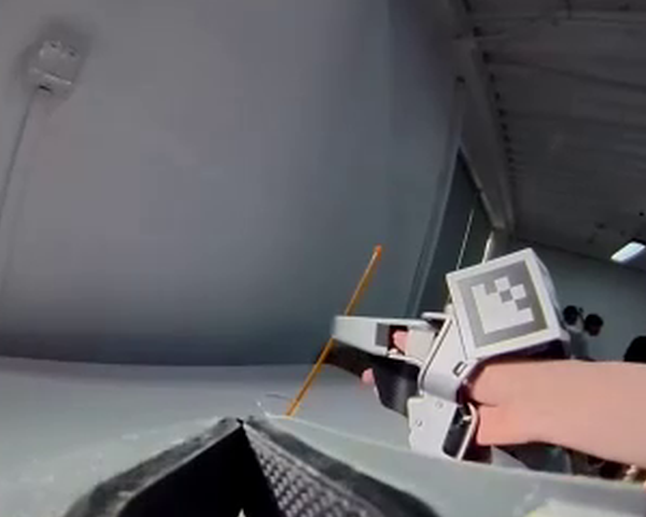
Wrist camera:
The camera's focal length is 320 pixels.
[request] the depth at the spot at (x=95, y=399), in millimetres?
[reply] Looks like 374 mm.
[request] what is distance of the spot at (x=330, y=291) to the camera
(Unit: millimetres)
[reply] It's 1206 mm away.
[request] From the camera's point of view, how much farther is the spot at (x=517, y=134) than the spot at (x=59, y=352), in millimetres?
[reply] Roughly 2219 mm.
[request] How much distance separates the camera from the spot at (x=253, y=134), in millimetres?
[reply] Looks like 765 mm.
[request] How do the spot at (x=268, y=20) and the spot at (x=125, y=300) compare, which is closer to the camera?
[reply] The spot at (x=125, y=300) is nearer.
